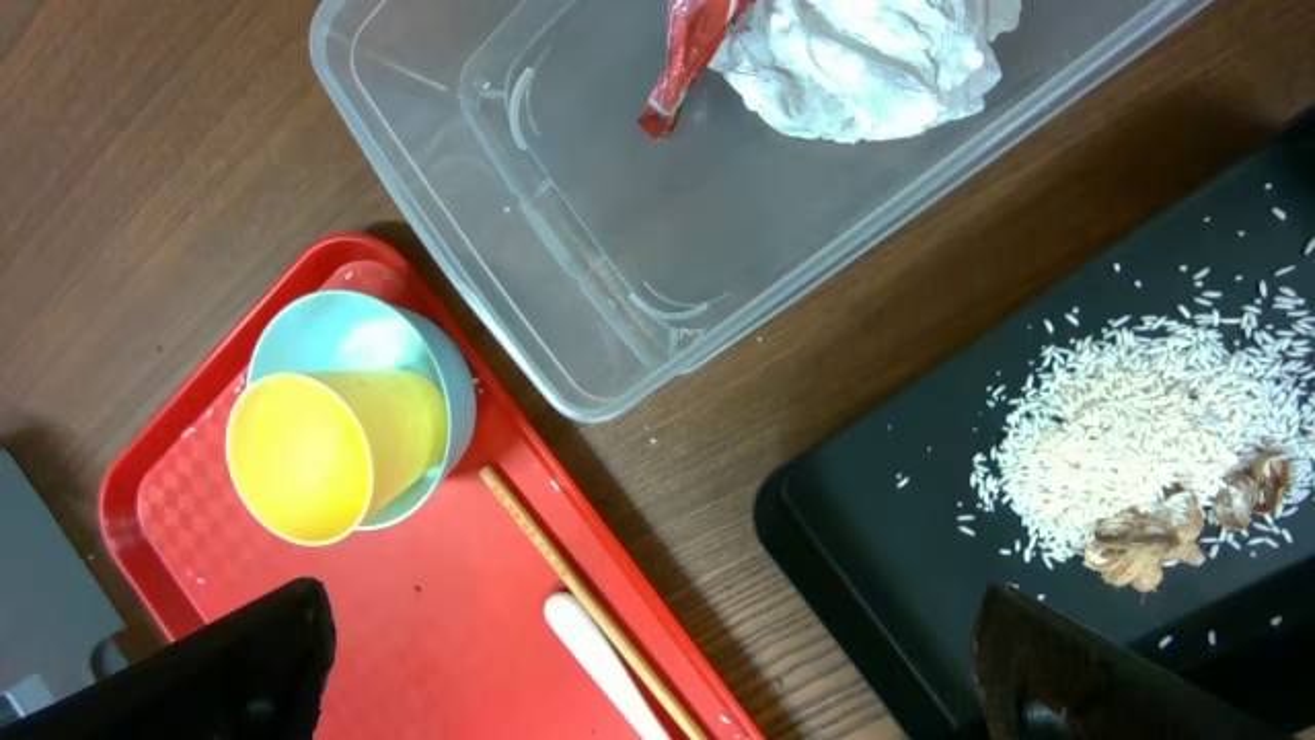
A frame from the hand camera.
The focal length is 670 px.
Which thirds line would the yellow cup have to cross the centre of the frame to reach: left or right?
right
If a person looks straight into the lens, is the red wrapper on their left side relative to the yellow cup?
yes
